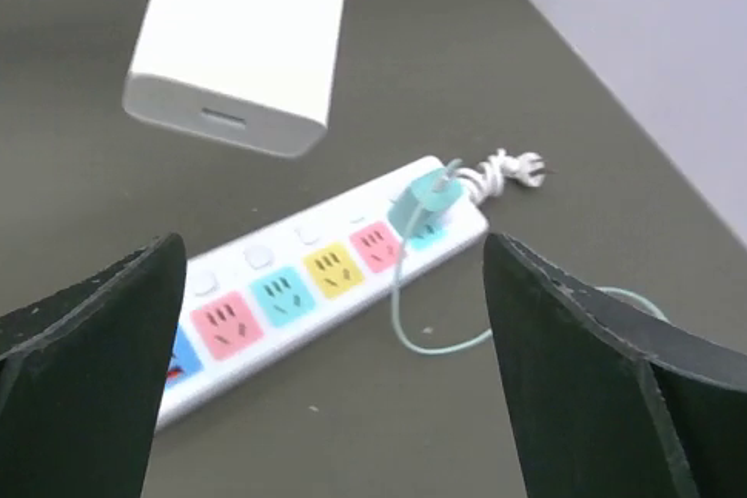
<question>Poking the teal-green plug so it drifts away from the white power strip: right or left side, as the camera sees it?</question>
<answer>left</answer>
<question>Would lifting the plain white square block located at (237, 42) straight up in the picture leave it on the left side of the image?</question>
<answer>yes</answer>
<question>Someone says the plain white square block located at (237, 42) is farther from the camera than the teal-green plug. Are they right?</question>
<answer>no</answer>
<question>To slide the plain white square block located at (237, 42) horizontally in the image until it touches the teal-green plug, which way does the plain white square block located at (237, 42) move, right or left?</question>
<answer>right</answer>
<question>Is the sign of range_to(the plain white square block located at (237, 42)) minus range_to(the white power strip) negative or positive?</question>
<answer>negative</answer>
